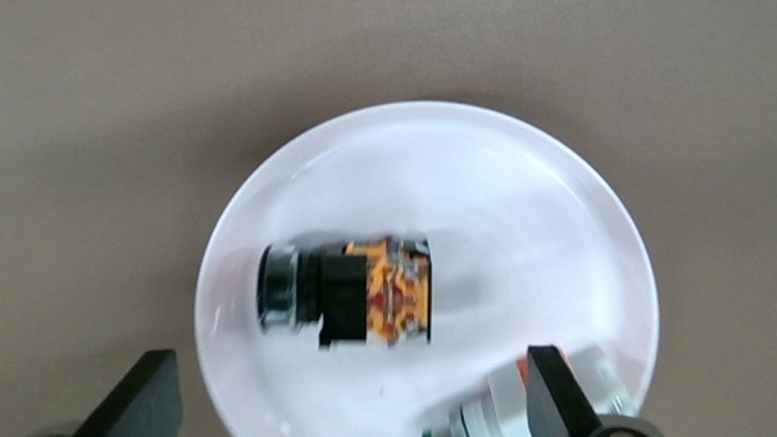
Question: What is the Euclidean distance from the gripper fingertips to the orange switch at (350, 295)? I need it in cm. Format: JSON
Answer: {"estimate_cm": 6.4}

